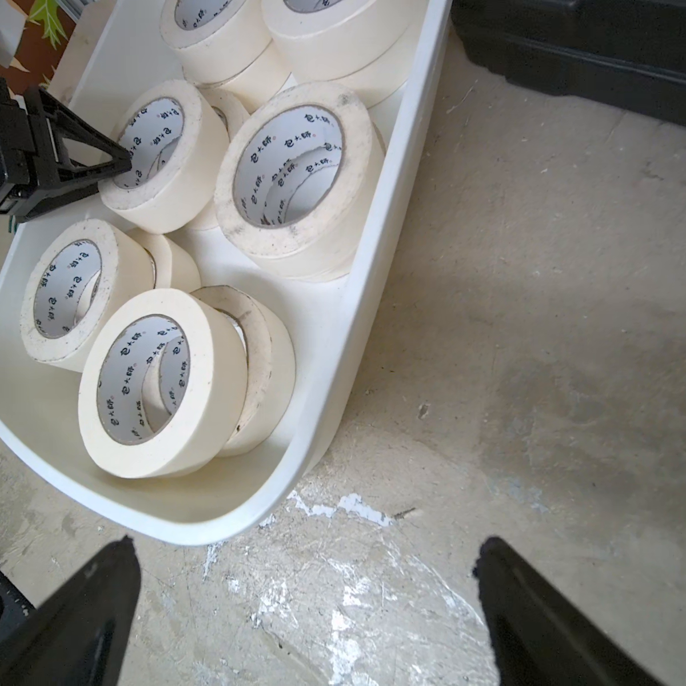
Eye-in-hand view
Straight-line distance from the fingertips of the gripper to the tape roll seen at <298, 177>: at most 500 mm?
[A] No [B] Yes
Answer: B
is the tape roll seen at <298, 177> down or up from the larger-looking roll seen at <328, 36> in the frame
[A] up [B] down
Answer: B
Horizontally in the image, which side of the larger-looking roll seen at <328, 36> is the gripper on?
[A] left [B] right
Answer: A
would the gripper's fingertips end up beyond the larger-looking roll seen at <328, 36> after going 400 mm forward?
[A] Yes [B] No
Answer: A
